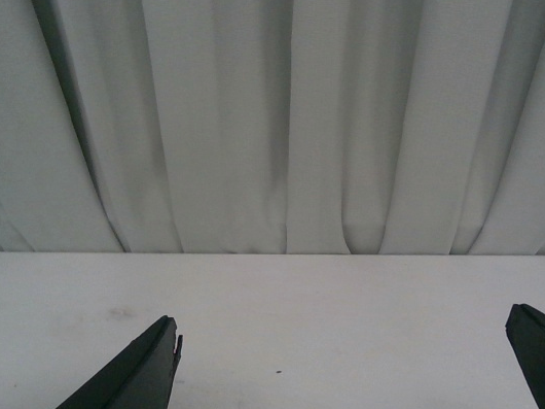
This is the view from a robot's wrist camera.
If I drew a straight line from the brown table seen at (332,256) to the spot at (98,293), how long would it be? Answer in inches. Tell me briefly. This photo doesn't show any brown table.
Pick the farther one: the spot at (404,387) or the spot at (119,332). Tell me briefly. The spot at (119,332) lies farther out.
